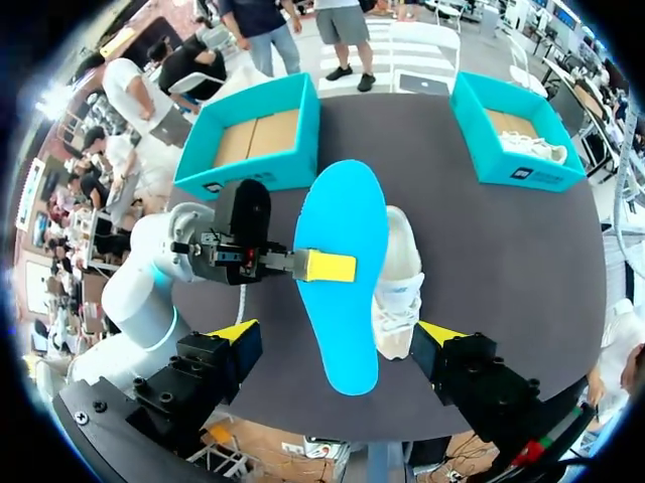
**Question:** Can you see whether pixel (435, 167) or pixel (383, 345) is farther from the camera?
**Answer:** pixel (435, 167)

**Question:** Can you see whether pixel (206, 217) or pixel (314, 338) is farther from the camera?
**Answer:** pixel (314, 338)

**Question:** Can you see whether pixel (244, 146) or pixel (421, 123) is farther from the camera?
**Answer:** pixel (244, 146)

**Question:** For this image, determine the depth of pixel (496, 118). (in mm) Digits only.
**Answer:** 442

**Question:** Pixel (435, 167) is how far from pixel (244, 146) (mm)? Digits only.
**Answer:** 548

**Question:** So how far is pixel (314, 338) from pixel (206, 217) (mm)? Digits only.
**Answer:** 330

